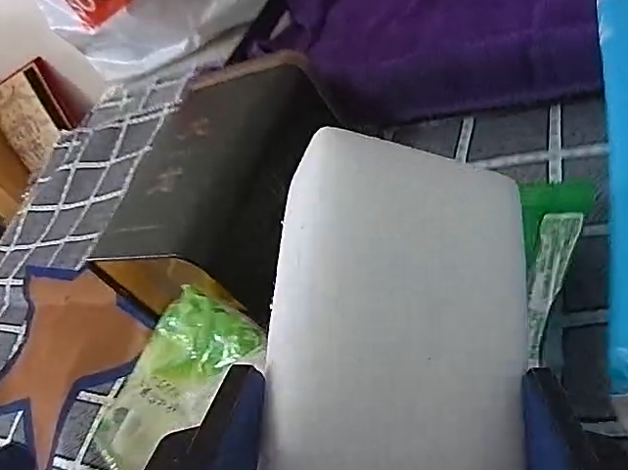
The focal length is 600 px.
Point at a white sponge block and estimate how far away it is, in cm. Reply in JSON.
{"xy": [398, 310], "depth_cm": 11.0}
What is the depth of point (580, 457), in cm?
8.2
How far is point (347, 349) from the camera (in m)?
0.108
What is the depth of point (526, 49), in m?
0.245
